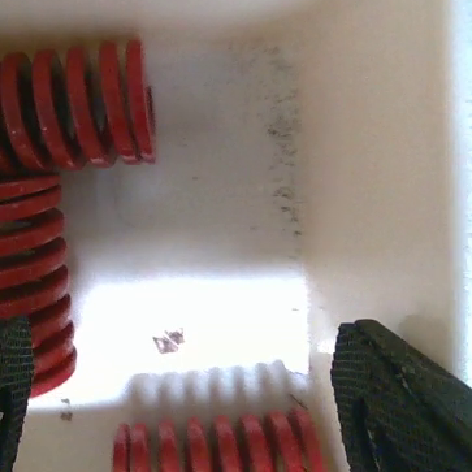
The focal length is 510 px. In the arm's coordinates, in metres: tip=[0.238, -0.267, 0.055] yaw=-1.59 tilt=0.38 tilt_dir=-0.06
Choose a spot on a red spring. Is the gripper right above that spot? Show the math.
Red spring: at (256, 447)
Where the gripper would land: (188, 277)
Gap right in the image ≈ 0.018 m
Gap up in the image ≈ -0.044 m
Image right, in the arm's axes = (cos(yaw), sin(yaw)) = (cos(-1.59), sin(-1.59)) = (-0.019, -1.000)
Image up, in the arm's axes = (-sin(yaw), cos(yaw)) = (1.000, -0.019)
Move = gap right × image right + gap up × image up = 0.018 × (-0.019, -1.000) + (-0.044) × (1.000, -0.019) = (-0.044, -0.017) m
New position = tip + move = (0.238, -0.267) + (-0.044, -0.017) = (0.194, -0.284) m
Length of the move = √((-0.044)² + (-0.017)²) = 0.047 m
Lined up (within 0.02 m)? 0.047 ≥ 0.02, so no
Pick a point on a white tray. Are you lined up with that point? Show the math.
White tray: at (297, 211)
Where the gripper would land: (188, 277)
Gap right in the image ≈ 0.031 m
Gap up in the image ≈ 0.020 m
Image right, in the arm's axes = (cos(yaw), sin(yaw)) = (cos(-1.59), sin(-1.59)) = (-0.019, -1.000)
Image up, in the arm's axes = (-sin(yaw), cos(yaw)) = (1.000, -0.019)
Move = gap right × image right + gap up × image up = 0.031 × (-0.019, -1.000) + 0.020 × (1.000, -0.019) = (0.019, -0.031) m
New position = tip + move = (0.238, -0.267) + (0.019, -0.031) = (0.257, -0.298) m
Length of the move = √(0.019² + (-0.031)²) = 0.036 m
Lined up (within 0.02 m)? 0.036 ≥ 0.02, so no
